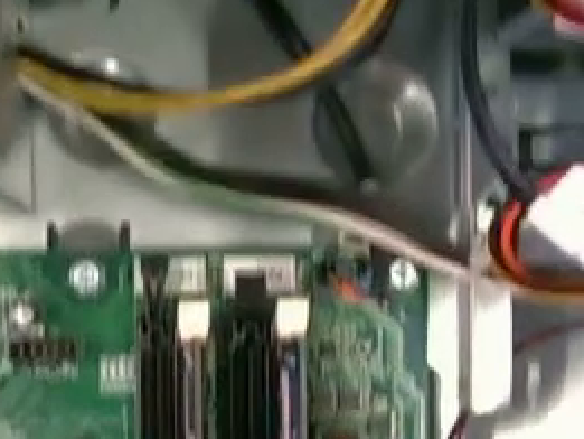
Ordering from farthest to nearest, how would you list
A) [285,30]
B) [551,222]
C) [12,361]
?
[285,30], [12,361], [551,222]

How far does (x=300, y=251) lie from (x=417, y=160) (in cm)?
3.9

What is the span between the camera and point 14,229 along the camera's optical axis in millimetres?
205

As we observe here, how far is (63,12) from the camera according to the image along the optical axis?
8.43 inches

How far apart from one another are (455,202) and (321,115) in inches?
1.52

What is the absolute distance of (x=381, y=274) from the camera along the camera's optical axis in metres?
0.208

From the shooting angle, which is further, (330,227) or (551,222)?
(330,227)

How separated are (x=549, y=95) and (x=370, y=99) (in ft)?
0.137

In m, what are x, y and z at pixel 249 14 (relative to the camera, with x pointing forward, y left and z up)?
(0.221, 0.011, 0.049)

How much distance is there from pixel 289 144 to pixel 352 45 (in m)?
0.057

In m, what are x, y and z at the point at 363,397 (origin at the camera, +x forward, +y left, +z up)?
(0.207, -0.016, -0.041)

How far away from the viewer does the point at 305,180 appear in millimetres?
212

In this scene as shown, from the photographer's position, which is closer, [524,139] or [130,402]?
[130,402]

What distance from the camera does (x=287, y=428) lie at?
7.21 inches

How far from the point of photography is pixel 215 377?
0.198m

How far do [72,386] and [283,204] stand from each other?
0.209 feet

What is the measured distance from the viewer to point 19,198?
0.188m

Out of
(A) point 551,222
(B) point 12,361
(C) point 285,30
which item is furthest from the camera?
(C) point 285,30

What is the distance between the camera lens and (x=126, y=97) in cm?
18.0

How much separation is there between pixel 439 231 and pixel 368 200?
2.4 centimetres

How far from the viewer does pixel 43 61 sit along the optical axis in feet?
0.616

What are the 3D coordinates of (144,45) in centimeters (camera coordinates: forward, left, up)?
(21.6, 3.6, 4.2)
